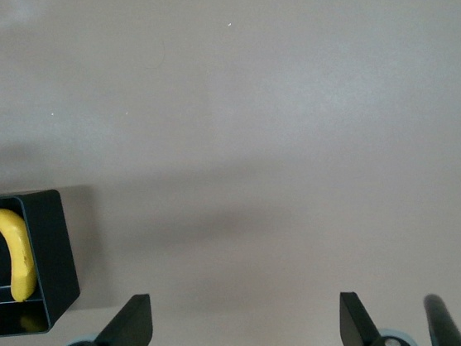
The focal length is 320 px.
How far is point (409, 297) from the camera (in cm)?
61.4
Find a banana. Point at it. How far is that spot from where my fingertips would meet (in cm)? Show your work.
Where the fingertips would meet: pixel (245, 298), depth ≈ 16.4 cm
Banana: pixel (13, 230), depth ≈ 52.7 cm
Forward = object depth - fingertip depth = 52.7 - 16.4 = 36.3 cm
Right of the fingertips ≈ -41.0 cm
Down from the fingertips ≈ 2.1 cm
Total distance = sqrt(forward^2 + right^2 + down^2) = sqrt(36.3^2 + (-41.0)^2 + 2.1^2) = 54.8 cm
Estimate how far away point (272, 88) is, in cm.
55.7
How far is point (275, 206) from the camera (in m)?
0.591
